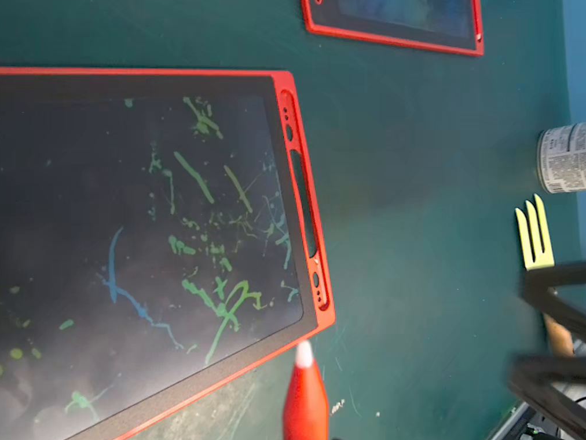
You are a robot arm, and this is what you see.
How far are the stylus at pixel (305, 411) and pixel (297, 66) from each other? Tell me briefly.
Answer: Just about 19 cm.
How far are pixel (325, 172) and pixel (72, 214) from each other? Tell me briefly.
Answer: Just about 14 cm.
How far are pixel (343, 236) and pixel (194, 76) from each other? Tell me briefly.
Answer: Just about 12 cm.
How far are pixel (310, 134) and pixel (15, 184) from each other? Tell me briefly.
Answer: Just about 15 cm.
